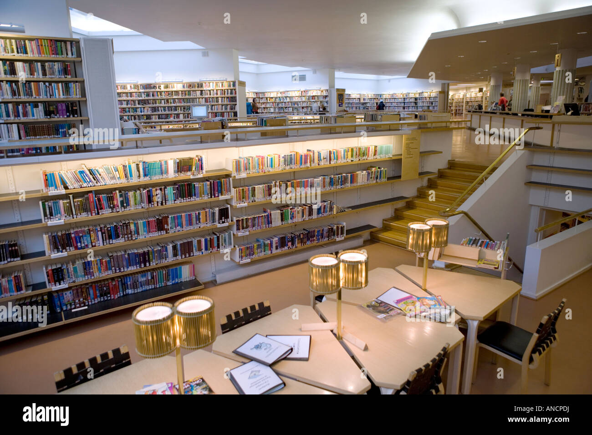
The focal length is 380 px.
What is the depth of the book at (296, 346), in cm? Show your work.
Opposite edges: (266, 336), (311, 336)
Actual size ≈ 31.8 cm
Size in the image = 311 - 266 = 45 px
Depth = focal length × actual size / size in the image = 380 × 31.8 / 45 = 268.5 cm
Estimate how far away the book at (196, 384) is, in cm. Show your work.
Opposite edges: (174, 388), (211, 388)
Actual size ≈ 22.4 cm
Size in the image = 211 - 174 = 37 px
Depth = focal length × actual size / size in the image = 380 × 22.4 / 37 = 230.1 cm
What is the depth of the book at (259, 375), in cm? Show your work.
Opposite edges: (229, 378), (281, 378)
Actual size ≈ 32.2 cm
Size in the image = 281 - 229 = 52 px
Depth = focal length × actual size / size in the image = 380 × 32.2 / 52 = 235.3 cm
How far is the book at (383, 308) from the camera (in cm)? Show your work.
Opposite edges: (363, 305), (403, 313)
Actual size ≈ 35.3 cm
Size in the image = √((403 - 363)² + (313 - 305)²) = 41 px
Depth = focal length × actual size / size in the image = 380 × 35.3 / 41 = 327.2 cm
